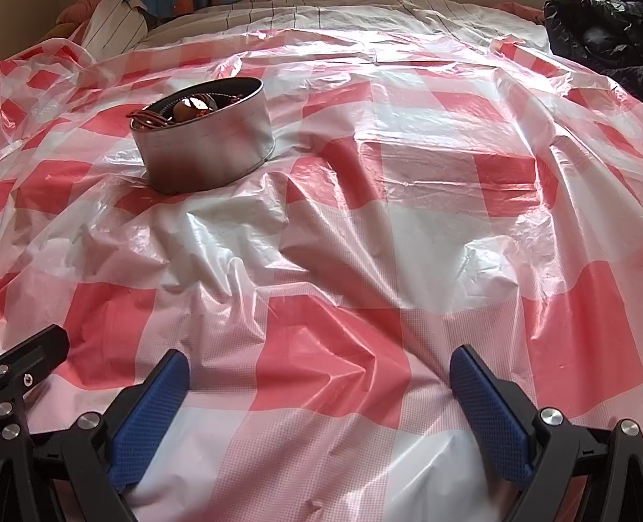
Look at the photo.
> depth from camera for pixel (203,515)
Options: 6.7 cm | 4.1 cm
6.7 cm
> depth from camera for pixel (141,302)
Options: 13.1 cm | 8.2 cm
13.1 cm
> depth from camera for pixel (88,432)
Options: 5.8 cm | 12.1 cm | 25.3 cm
5.8 cm
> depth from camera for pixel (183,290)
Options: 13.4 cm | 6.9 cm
13.4 cm
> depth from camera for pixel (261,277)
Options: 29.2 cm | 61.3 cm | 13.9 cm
13.9 cm
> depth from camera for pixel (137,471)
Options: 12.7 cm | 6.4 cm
6.4 cm
